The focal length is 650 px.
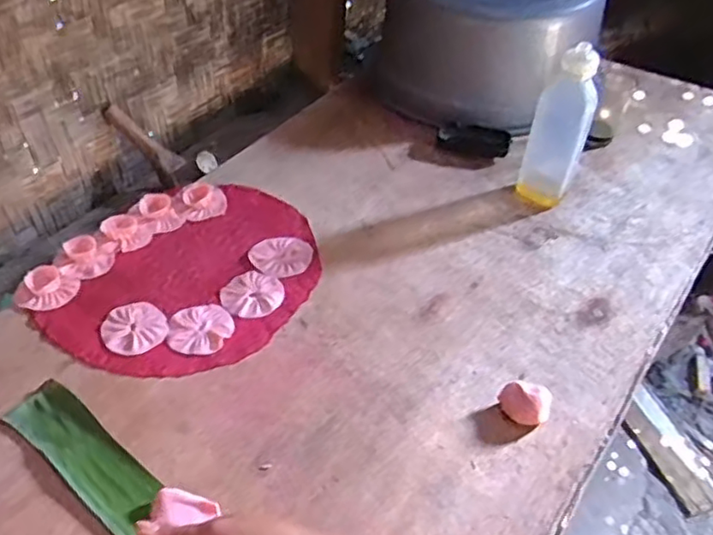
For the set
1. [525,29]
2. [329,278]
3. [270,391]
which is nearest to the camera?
[270,391]

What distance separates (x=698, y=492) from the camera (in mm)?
1663

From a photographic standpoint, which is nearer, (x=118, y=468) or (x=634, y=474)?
(x=118, y=468)

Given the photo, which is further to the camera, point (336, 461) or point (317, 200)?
point (317, 200)

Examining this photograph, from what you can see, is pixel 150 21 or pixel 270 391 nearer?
pixel 270 391

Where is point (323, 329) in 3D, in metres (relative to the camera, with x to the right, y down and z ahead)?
(-0.040, 0.074, 0.767)

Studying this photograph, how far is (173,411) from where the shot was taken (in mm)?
667

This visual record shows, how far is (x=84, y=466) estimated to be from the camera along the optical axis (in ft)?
2.01

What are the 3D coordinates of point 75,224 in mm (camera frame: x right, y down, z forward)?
(-449, -67, 1024)

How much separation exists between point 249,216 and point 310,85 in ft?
1.49

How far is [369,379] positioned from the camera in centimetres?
71.4

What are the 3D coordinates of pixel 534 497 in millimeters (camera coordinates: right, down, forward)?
(169, 222, 621)

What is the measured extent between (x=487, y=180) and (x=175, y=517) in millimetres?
673

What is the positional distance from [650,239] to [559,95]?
9.19 inches

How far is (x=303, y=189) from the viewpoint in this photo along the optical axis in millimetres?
947

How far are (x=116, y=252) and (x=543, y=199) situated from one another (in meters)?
0.60

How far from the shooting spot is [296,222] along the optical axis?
2.998 feet

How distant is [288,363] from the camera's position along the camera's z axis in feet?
2.40

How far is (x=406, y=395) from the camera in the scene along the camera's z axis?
0.70 metres

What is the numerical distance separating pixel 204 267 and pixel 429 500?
0.41 m

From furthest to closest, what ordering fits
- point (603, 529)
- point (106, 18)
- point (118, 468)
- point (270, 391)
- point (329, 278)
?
point (603, 529) > point (106, 18) > point (329, 278) > point (270, 391) > point (118, 468)

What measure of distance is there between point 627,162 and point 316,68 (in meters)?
0.59

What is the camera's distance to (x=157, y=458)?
0.62 meters
